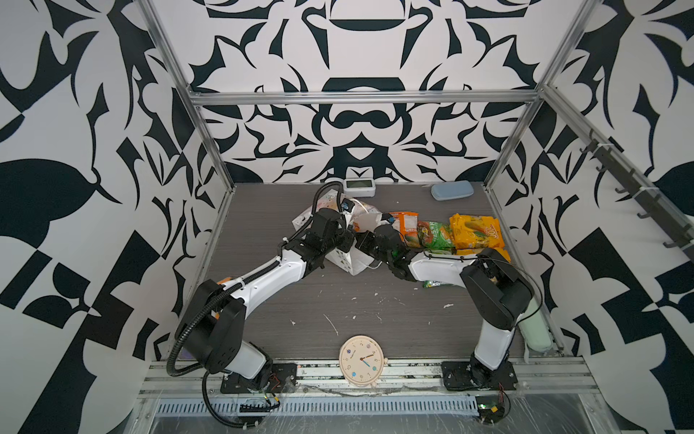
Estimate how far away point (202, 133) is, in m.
1.04
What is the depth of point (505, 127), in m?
1.06
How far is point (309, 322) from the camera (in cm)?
85.7
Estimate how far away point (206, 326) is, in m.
0.45
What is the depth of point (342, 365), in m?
0.75
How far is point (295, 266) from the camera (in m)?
0.58
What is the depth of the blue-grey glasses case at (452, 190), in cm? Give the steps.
True span ≈ 18.6 cm
Endpoints: (430, 192), (473, 189)
Apparent span = √((473 - 430)² + (192 - 189)²) = 43 px
Focal length ≈ 270 px
Depth = focal length × true span / apparent span = 270 × 18.6 / 43 = 116.8 cm
